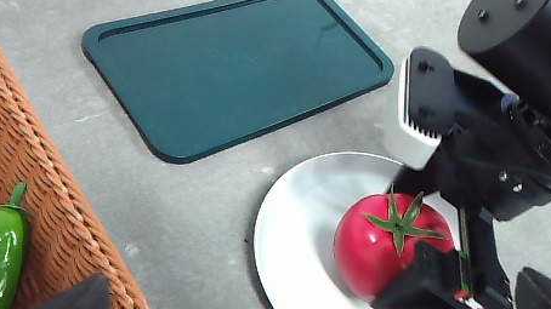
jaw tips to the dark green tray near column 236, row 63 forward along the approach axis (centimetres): 42
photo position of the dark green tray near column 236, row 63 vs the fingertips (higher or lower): higher
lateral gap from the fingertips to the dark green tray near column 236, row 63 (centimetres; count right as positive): -8
